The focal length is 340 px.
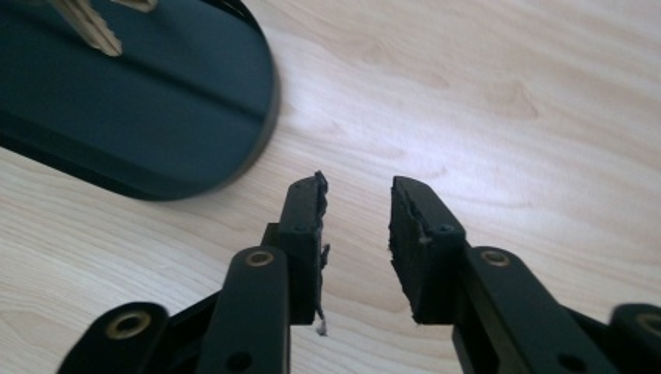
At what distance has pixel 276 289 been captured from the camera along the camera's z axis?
0.208ft

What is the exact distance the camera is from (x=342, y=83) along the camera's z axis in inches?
9.57

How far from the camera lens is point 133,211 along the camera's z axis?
0.25m

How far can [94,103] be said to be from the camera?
247 millimetres

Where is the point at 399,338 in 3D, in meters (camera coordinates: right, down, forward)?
(0.050, 0.110, 0.243)

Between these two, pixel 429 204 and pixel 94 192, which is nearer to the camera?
pixel 429 204

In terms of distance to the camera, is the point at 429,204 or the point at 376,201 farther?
the point at 376,201

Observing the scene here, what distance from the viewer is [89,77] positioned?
0.25 m

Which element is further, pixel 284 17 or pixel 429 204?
pixel 284 17

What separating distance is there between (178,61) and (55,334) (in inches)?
8.71

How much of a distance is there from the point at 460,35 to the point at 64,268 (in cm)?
33.6

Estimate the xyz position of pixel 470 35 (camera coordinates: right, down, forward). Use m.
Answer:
(0.100, -0.108, 0.241)

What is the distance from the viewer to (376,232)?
0.798 ft

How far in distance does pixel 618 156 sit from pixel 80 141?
389 mm

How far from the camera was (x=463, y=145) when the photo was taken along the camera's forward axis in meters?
0.24

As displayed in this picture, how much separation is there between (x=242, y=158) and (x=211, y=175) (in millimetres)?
26

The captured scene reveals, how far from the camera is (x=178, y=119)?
0.24 metres
